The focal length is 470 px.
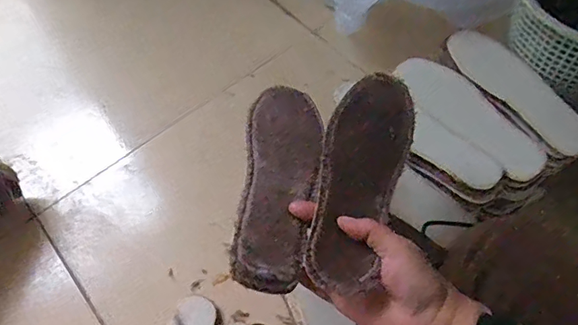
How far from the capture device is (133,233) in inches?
28.86

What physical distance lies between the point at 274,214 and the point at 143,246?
391 millimetres

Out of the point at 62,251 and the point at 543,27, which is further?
the point at 62,251

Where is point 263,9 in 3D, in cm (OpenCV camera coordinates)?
(-6.5, -38.4, 117.1)

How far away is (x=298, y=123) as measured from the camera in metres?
0.479

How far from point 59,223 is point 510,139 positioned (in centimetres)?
69.7

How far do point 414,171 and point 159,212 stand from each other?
400mm

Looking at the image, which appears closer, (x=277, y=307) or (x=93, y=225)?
(x=277, y=307)

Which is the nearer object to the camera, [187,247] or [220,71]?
[187,247]

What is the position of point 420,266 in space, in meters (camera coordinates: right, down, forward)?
(0.099, 0.079, 0.353)

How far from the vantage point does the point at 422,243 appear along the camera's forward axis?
548 mm

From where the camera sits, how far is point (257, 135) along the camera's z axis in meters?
0.459

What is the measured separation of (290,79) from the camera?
2.847 ft

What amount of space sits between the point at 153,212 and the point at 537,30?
614 mm

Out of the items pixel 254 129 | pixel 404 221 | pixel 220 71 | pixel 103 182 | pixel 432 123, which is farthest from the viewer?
pixel 220 71

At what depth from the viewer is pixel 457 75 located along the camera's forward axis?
0.670m

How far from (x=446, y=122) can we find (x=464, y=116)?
0.028 meters

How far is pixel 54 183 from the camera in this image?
79.0 centimetres

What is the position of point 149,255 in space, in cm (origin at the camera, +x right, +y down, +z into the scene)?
(-21.3, 14.2, 71.5)

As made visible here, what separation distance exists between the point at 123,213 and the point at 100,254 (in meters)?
0.072

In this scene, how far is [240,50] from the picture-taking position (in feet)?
4.008

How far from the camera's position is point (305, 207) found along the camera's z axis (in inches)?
16.18

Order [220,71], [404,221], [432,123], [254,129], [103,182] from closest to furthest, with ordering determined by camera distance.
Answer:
1. [254,129]
2. [404,221]
3. [432,123]
4. [103,182]
5. [220,71]
